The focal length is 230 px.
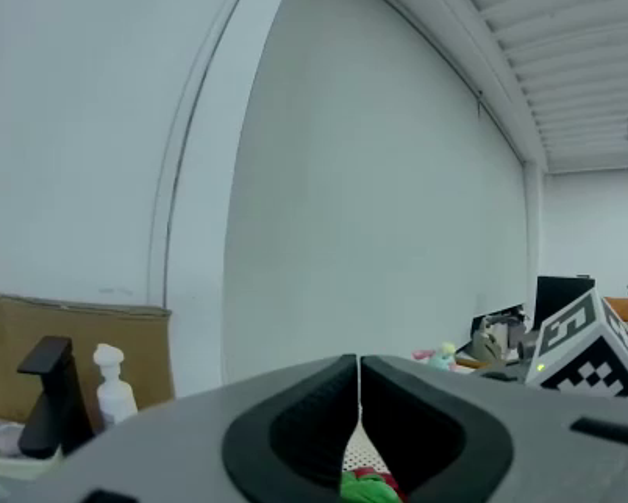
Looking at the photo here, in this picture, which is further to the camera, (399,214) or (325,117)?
(399,214)

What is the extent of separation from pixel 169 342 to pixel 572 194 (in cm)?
500.7

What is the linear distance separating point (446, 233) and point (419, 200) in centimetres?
32.5

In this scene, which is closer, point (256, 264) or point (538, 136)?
point (256, 264)

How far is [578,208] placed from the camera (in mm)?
2316

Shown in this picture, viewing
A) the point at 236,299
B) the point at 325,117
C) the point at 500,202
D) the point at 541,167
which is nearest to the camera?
the point at 236,299

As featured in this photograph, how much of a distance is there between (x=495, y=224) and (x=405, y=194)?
4.685 ft

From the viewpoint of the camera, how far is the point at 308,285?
76.3cm

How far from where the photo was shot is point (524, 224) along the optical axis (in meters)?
2.451

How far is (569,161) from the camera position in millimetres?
2358

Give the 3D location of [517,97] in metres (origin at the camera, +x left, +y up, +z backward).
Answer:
(-2.077, 1.651, -1.607)

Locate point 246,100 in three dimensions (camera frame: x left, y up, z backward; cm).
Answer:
(14.6, 29.9, -42.6)

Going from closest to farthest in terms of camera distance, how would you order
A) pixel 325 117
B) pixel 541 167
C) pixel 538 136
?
1. pixel 325 117
2. pixel 538 136
3. pixel 541 167

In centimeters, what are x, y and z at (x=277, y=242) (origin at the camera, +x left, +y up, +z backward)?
(10.9, 2.5, -70.2)

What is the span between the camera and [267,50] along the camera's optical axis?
63.5 centimetres

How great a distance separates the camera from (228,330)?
633 mm

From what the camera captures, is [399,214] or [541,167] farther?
[541,167]

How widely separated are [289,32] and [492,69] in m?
1.853

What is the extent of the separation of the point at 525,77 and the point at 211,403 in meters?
3.097

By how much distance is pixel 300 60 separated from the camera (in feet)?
2.287

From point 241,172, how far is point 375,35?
39.58 inches

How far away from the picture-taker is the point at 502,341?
55.38 inches

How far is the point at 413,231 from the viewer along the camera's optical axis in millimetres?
1051
